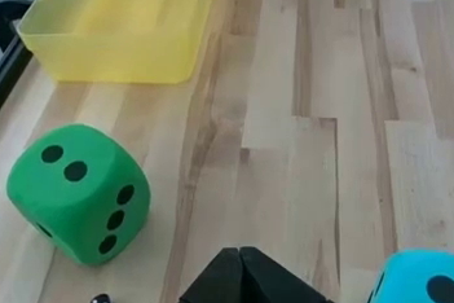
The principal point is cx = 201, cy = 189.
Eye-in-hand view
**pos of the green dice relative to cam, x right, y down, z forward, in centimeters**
(-8.4, -0.3, 28.7)

